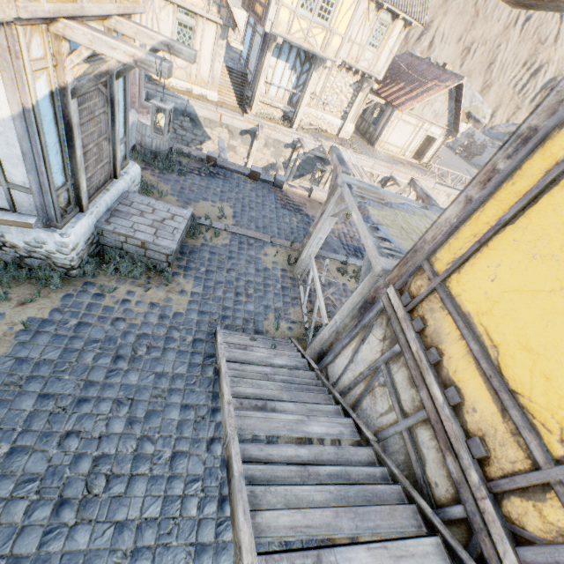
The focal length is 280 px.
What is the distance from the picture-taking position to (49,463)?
12.1ft

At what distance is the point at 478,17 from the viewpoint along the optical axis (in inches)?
2111

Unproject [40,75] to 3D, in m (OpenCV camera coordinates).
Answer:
(-3.14, -2.69, 3.67)

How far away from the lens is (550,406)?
2.00 meters

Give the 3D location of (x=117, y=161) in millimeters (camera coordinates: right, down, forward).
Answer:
(-3638, -2663, 6242)

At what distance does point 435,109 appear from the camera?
2088 centimetres

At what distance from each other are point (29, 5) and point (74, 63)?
3.11 feet

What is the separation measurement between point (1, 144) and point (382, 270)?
5763mm

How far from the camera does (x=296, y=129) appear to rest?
17.2 m

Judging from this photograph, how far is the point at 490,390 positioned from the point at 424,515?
1.26 meters

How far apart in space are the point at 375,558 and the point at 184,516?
2.91 meters

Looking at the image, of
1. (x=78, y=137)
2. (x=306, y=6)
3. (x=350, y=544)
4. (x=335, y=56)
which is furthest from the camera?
(x=335, y=56)

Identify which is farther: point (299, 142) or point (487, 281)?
point (299, 142)

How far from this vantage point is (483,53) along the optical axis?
52.7 m

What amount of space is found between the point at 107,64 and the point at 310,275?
539 centimetres

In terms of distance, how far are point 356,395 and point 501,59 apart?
250 ft

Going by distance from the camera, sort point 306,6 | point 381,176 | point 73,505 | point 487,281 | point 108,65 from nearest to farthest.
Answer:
point 487,281 → point 73,505 → point 108,65 → point 306,6 → point 381,176

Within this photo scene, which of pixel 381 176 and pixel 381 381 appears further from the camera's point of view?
pixel 381 176

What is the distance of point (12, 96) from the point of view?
356 cm

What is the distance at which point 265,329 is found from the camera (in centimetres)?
643

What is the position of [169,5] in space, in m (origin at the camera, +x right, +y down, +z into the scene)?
(-5.13, -12.62, 12.88)

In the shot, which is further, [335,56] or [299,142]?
[299,142]

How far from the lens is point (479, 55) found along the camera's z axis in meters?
52.6
